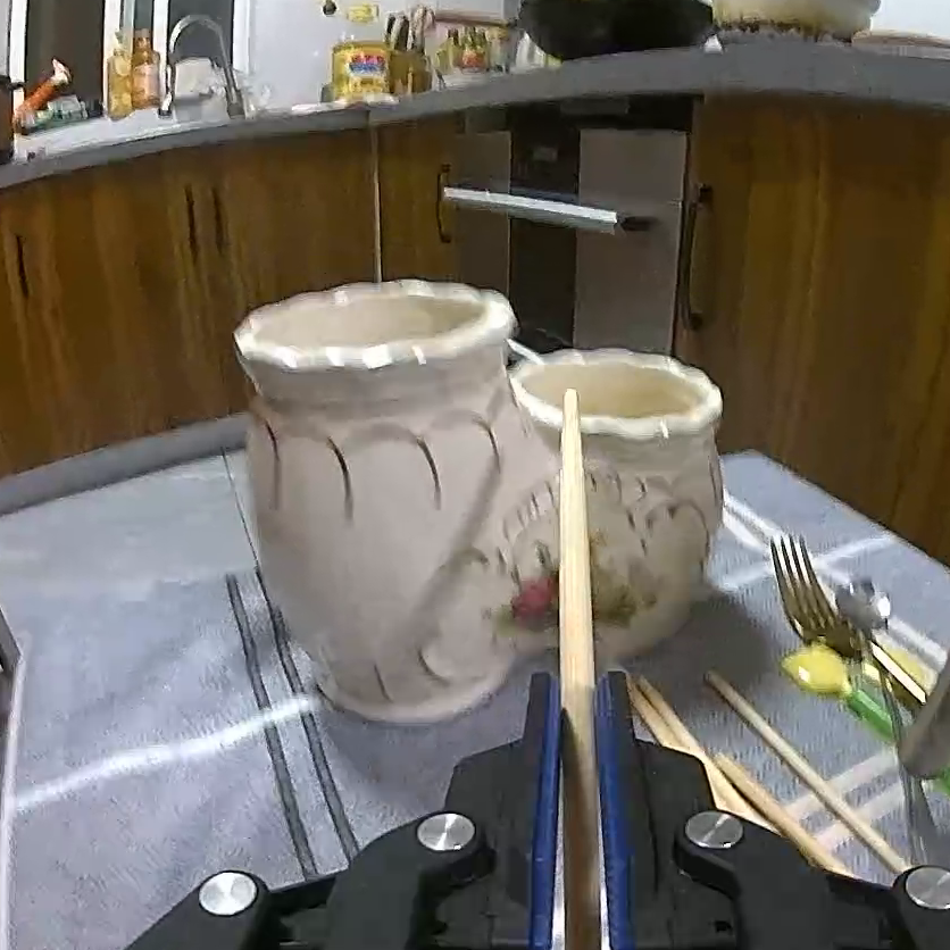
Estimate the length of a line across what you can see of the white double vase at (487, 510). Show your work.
Real span ≈ 14.0 cm
Edges: (473, 287), (499, 687)
Apparent span = √((499 − 473)² + (687 − 287)²) = 401 px
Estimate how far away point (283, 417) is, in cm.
17.8
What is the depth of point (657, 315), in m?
0.751
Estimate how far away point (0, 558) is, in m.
1.123
